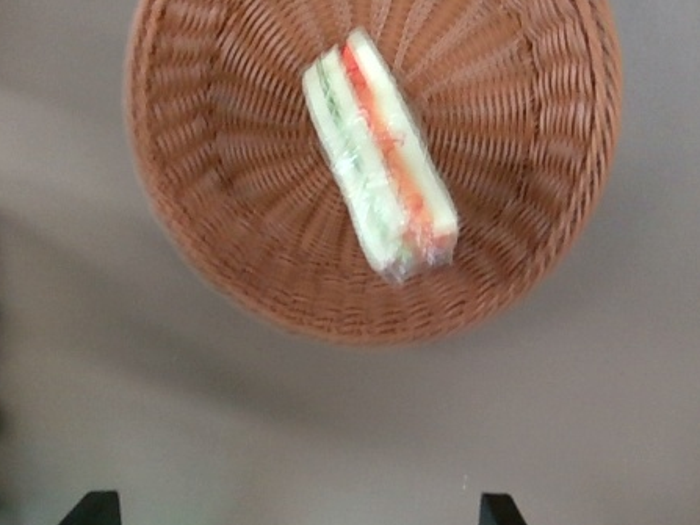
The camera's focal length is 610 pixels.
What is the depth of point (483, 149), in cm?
39.2
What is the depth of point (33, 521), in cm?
64.7
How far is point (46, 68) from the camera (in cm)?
42.9
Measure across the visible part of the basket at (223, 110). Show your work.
Physical span: about 29.0 cm
Edge pixels: (130, 132), (617, 132)
Apparent span = 617 - 130 = 487 px
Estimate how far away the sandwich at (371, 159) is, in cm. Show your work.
Physical span: about 5.2 cm
Edge pixels: (333, 176), (421, 138)
Apparent span = sqrt((421 - 333)^2 + (176 - 138)^2) = 96 px
Depth = focal length * physical span / apparent span = 610 * 5.2 / 96 = 33.0 cm
